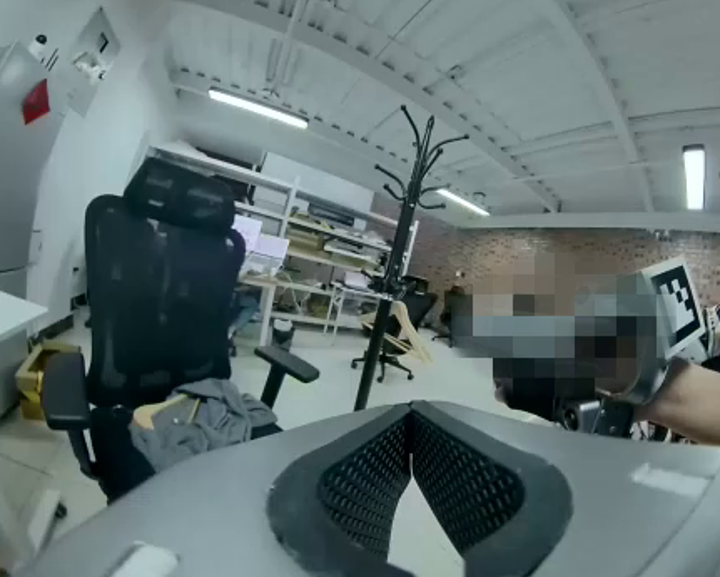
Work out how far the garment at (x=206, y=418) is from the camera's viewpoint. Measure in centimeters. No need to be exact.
Maybe 61 cm.

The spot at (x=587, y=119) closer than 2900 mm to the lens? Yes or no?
Yes

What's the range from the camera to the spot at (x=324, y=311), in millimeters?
3507 mm from the camera.

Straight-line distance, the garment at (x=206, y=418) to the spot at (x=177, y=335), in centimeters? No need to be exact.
roughly 26 cm

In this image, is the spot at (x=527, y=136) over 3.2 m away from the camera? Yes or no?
No

